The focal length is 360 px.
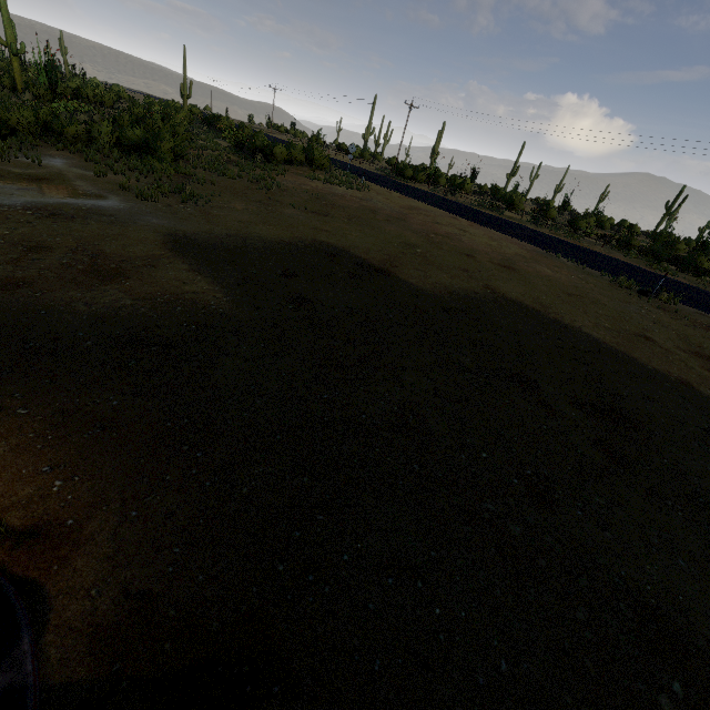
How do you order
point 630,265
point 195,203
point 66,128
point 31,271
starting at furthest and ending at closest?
point 630,265, point 66,128, point 195,203, point 31,271

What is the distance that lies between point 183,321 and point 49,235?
4.85m

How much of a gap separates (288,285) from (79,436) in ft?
18.2

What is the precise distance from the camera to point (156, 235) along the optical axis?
9195 mm

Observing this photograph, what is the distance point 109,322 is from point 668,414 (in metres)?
10.3

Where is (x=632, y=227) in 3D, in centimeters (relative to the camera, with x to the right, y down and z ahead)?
(4151, -1898, 5303)

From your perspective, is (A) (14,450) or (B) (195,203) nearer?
(A) (14,450)

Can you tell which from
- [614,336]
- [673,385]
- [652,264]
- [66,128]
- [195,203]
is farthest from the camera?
[652,264]

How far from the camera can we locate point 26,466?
323 centimetres

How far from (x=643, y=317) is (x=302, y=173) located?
23511 mm

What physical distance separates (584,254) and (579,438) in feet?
70.3

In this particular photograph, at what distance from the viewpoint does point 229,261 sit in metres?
8.88

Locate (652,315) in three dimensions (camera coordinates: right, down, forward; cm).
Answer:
(1125, -149, 1341)

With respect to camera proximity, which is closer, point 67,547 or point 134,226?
point 67,547

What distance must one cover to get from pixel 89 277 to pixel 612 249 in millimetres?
35705

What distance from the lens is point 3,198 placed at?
30.9ft

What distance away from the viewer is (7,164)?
12.5 m

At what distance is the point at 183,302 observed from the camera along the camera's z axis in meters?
6.53

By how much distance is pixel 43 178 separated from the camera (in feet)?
39.5

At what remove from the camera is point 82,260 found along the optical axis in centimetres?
715

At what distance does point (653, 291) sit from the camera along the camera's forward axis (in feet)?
51.8

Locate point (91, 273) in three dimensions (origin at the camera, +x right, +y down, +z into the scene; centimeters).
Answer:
(-506, -157, 682)

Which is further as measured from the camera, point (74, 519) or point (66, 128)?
point (66, 128)
